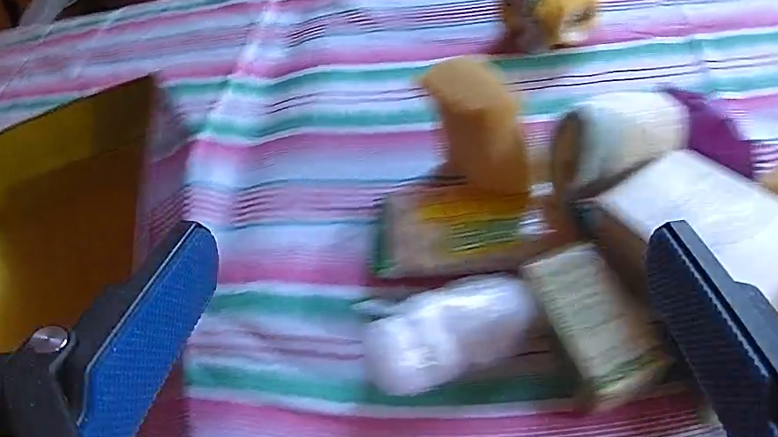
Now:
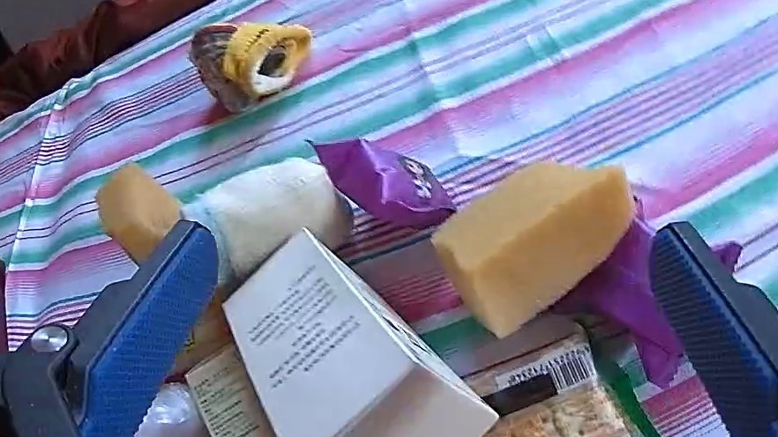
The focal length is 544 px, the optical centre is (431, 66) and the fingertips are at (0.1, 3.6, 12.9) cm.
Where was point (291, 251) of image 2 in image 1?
[679, 160]
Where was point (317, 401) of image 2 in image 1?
[756, 265]
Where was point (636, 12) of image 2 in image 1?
out of view
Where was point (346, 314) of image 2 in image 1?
[761, 209]
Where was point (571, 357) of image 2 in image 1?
out of view
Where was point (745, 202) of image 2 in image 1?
out of view
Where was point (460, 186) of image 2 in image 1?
[754, 156]
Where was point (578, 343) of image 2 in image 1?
out of view
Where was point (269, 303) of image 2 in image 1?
[670, 194]
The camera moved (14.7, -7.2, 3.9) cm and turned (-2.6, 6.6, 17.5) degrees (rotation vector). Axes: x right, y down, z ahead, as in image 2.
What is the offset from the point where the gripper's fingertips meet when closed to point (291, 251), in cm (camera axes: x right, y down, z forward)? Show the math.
Match in image 1: (679, 160)
Lens distortion: too large to triangulate
Depth ≈ 20.5 cm
Right of the camera ≈ -5.6 cm
Down from the camera ≈ 7.5 cm
From the fingertips = (right, down, depth) - fingertips = (-5.6, 7.5, 20.5) - (0.1, 3.6, 12.9) = (-5.7, 3.9, 7.6) cm
If I closed now, would that point be between the fingertips? no
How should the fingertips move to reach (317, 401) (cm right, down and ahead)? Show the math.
Match in image 1: (756, 265)
Lens distortion: too large to triangulate
Depth ≈ 13.6 cm
Right of the camera ≈ -3.4 cm
Down from the camera ≈ 9.9 cm
From the fingertips = (right, down, depth) - fingertips = (-3.4, 9.9, 13.6) - (0.1, 3.6, 12.9) = (-3.5, 6.3, 0.7) cm
If I closed now, would that point be between the fingertips? no
